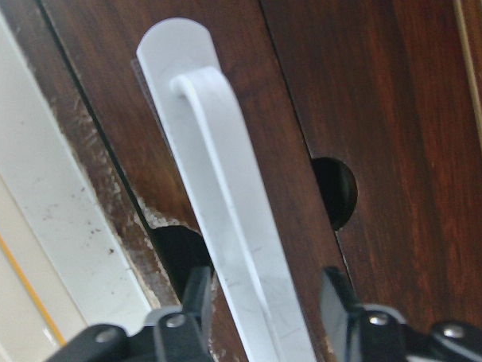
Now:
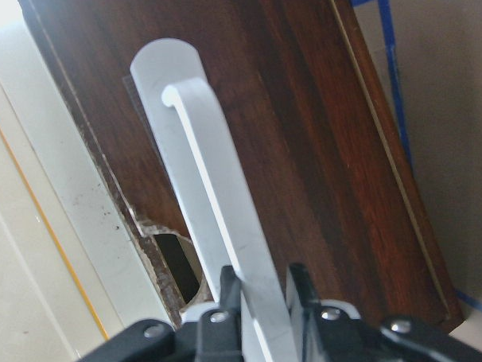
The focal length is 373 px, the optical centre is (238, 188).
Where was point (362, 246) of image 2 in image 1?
[436, 270]
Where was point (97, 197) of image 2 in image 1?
[80, 208]
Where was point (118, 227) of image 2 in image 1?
[111, 251]
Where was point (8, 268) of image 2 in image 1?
out of view
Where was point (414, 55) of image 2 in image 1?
out of view
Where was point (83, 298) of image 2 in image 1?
hidden
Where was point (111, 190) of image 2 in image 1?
[102, 200]
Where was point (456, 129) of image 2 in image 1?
out of view
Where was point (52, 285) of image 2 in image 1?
[15, 333]
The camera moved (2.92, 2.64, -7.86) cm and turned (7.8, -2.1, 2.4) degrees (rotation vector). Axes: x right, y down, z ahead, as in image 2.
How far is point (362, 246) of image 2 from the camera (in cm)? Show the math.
Same point in image 1: (436, 270)
Lens distortion: small
Without the rotation = (436, 270) rotated by (-7.8, 2.1, -2.4) degrees = (467, 318)
Disparity in x = 467 − 362 = 105 px
Pixels from centre = 467 − 238 = 229 px
Depth = (focal length × move right − pixels from centre × move ahead) / disparity = (373 × 2.92 − 229 × (-7.86)) / 105 = (1089.16 − (-1799.94)) / 105 = 2889.1 / 105 = 27.5 cm
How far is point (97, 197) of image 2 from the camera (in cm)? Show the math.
Same point in image 1: (80, 208)
Lens distortion: small
Without the rotation = (80, 208) rotated by (-7.8, 2.1, -2.4) degrees = (95, 265)
Disparity in y = 265 − 197 = 68 px
Pixels from centre = 265 − 188 = 77 px
Depth = (focal length × move down − pixels from centre × move ahead) / disparity = (373 × 2.64 − 77 × (-7.86)) / 68 = (984.72 − (-605.22)) / 68 = 1589.94 / 68 = 23.4 cm
